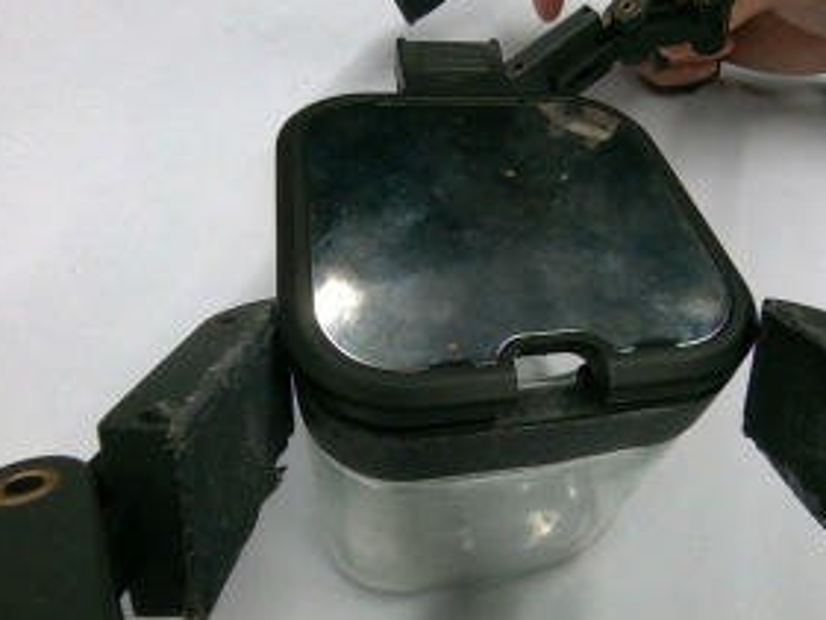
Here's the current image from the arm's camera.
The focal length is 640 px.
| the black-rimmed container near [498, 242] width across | 6.4 centimeters |
